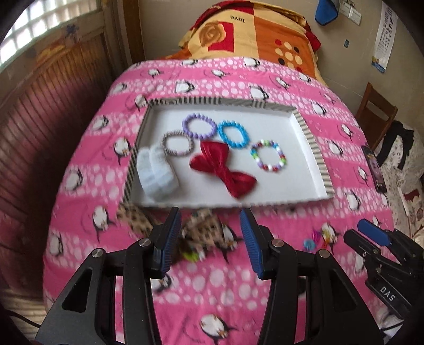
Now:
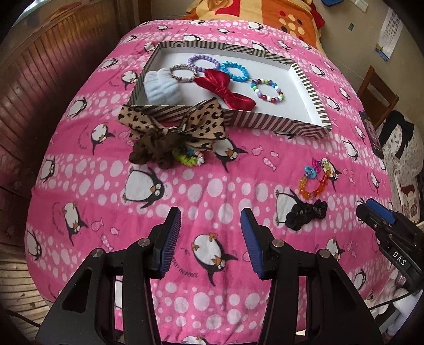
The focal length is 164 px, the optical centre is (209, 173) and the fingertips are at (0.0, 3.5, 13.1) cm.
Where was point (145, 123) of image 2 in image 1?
[144, 222]
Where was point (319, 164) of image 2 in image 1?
[319, 233]
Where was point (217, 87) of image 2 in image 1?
[215, 167]
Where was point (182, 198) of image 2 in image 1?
[188, 288]
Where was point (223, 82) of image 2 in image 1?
[221, 158]
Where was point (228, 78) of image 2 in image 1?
[226, 151]
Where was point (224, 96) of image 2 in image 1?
[224, 180]
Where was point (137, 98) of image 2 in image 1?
[132, 184]
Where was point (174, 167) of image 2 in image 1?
[178, 262]
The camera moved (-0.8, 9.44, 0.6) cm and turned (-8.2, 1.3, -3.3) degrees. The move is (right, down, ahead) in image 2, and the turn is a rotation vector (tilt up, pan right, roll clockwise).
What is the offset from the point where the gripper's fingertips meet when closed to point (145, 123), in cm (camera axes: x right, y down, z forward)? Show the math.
In image 1: (144, 222)
Lens distortion: too large to triangulate
Depth ≈ 19.4 cm
Right of the camera ≈ -8.3 cm
Down from the camera ≈ -6.5 cm
From the fingertips = (right, down, depth) - fingertips = (-8.3, -6.5, 19.4) - (0.0, 3.5, 13.1) = (-8.3, -10.0, 6.3) cm
Would closing now pinch that exact spot? no
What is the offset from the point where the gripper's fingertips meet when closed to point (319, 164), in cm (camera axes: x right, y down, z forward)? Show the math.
In image 1: (319, 233)
Lens distortion: too large to triangulate
Depth ≈ 23.0 cm
Right of the camera ≈ 18.6 cm
Down from the camera ≈ -1.5 cm
From the fingertips = (right, down, depth) - fingertips = (18.6, -1.5, 23.0) - (0.0, 3.5, 13.1) = (18.6, -5.0, 9.9) cm
Would closing now pinch that exact spot? no
